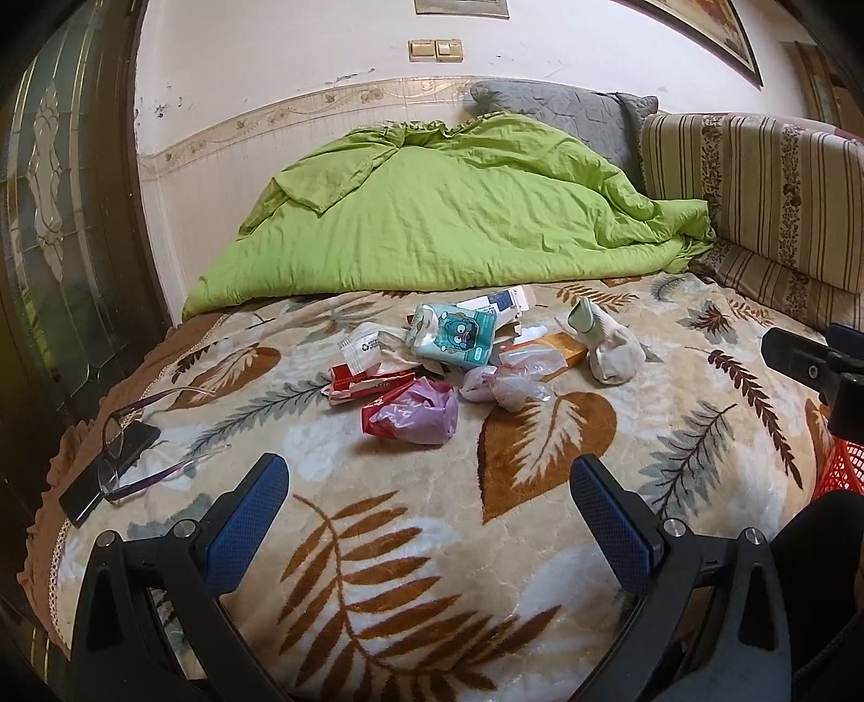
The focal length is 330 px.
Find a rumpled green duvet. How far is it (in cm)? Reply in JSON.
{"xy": [443, 216], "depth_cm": 64.1}
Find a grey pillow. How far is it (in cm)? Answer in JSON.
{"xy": [562, 108], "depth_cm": 73.5}
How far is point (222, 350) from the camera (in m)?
0.429
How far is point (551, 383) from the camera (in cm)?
32.2
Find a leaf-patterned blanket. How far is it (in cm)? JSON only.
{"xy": [540, 449], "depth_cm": 23.7}
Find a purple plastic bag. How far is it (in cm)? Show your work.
Pixel: (419, 413)
Opposite edges: (404, 441), (417, 379)
Span in pixels = √((417 - 404)² + (441 - 379)²) = 63 px
Actual span ≈ 4.5 cm
Depth = focal length × actual span / span in pixels = 330 × 4.5 / 63 = 23.6 cm
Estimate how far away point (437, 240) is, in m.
0.609
